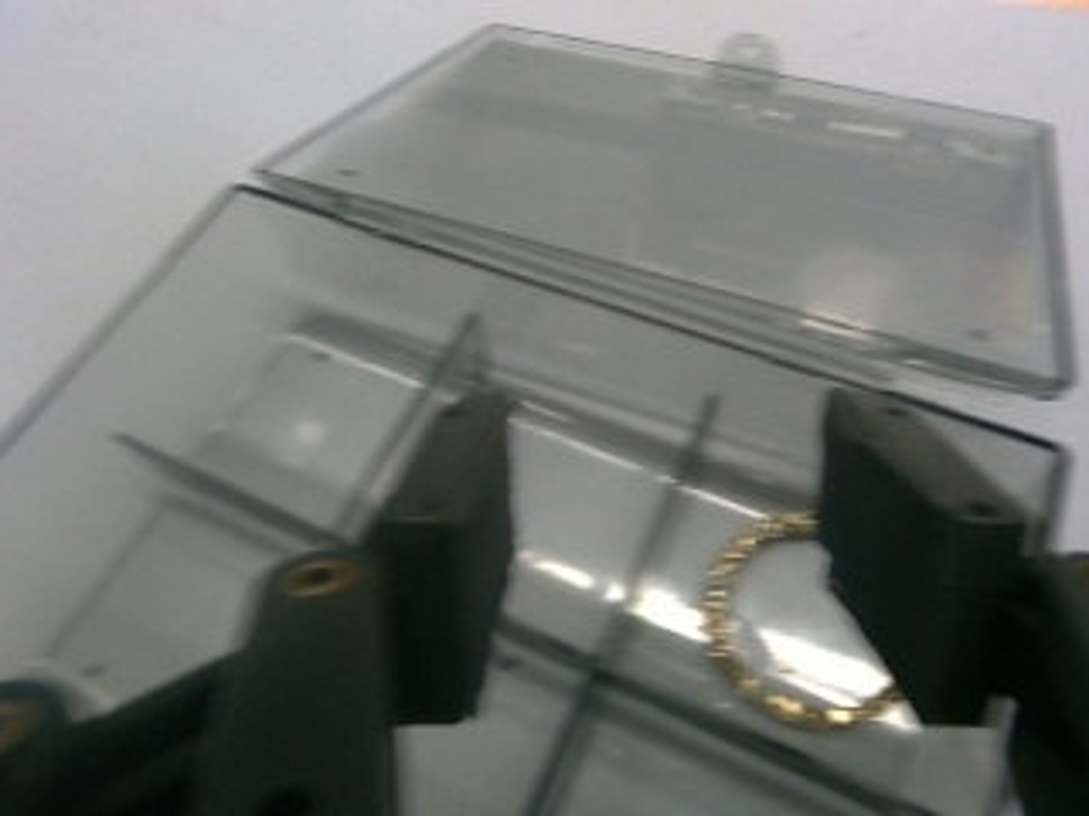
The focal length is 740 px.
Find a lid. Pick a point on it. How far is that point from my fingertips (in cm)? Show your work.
Where the fingertips would meet: at (659, 450), depth ≈ 11.2 cm
Lid: at (815, 219), depth ≈ 20.8 cm
Forward = object depth − fingertip depth = 20.8 − 11.2 = 9.6 cm
Right of the fingertips ≈ 5.1 cm
Down from the fingertips ≈ -5.9 cm
Distance = √(forward² + right² + down²) = √(9.6² + 5.1² + (-5.9)²) = 12.4 cm
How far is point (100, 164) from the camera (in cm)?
24.8
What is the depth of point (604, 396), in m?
0.186
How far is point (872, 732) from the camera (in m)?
0.144
